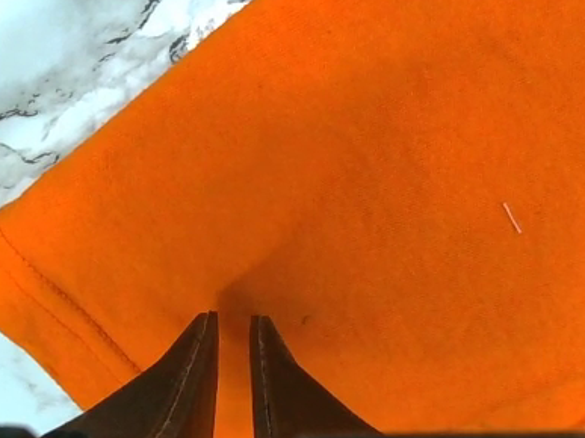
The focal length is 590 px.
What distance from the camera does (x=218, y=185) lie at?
14.1 centimetres

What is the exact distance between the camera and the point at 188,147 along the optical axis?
13.9 cm

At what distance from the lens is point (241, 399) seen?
0.547ft

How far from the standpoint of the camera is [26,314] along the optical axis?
0.168m

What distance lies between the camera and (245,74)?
0.131 meters

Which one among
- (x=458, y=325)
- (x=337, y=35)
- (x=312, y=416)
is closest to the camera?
(x=312, y=416)

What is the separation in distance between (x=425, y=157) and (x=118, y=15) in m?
0.075

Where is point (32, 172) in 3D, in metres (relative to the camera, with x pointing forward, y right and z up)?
(0.154, -0.069, 0.012)

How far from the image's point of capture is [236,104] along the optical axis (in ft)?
0.437

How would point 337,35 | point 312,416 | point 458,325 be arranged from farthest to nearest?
1. point 458,325
2. point 337,35
3. point 312,416

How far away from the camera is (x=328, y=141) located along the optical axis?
0.437 ft

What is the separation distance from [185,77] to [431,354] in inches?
3.53

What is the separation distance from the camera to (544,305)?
13.9 centimetres

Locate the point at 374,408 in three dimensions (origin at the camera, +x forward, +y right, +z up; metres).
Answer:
(0.157, 0.022, -0.051)

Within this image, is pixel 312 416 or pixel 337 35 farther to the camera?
pixel 337 35

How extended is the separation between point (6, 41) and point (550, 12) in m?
0.120

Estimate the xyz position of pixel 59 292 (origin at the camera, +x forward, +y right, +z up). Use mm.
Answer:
(163, -66, -21)

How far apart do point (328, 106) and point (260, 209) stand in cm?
2.9

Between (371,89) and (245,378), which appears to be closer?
(371,89)

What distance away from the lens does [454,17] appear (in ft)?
0.392

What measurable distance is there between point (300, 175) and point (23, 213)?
78 mm

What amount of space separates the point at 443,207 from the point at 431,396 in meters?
0.052

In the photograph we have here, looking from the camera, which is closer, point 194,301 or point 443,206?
point 443,206
